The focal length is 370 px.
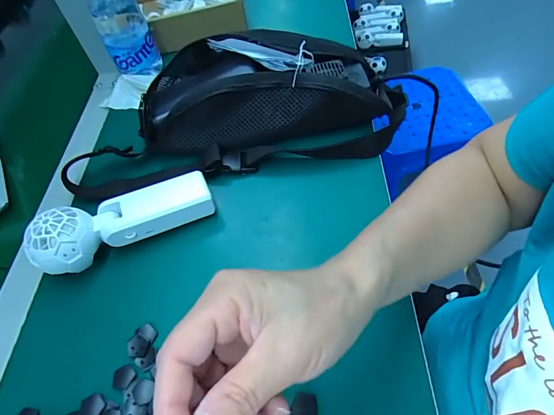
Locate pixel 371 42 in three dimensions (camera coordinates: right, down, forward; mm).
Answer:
(381, -663, 1477)

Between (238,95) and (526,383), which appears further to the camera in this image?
(238,95)

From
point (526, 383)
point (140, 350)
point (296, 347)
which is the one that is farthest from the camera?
point (140, 350)

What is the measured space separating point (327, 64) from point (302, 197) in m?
0.15

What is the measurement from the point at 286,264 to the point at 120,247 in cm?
16.3

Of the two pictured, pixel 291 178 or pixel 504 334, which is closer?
pixel 504 334

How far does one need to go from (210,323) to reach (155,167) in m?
0.30

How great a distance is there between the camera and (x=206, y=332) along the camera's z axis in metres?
0.17

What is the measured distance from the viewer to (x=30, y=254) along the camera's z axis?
12.92 inches

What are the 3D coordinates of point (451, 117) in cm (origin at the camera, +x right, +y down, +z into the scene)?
(39.7, -20.6, 83.7)

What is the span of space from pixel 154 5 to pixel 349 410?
71.1cm

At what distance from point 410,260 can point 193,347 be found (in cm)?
14.3

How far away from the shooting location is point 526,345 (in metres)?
0.20

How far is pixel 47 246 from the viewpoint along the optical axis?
32.4 cm

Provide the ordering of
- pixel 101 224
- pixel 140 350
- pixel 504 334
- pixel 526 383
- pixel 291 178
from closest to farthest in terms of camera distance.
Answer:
1. pixel 526 383
2. pixel 504 334
3. pixel 140 350
4. pixel 101 224
5. pixel 291 178

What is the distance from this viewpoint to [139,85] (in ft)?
1.71

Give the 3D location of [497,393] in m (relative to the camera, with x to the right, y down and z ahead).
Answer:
(0.133, 0.112, 0.223)

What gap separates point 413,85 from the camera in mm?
951

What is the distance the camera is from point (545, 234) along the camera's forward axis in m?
0.26

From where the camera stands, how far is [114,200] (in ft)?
1.18

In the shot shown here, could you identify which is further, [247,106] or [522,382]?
[247,106]

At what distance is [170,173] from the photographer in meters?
0.43

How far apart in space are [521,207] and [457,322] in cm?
12.1
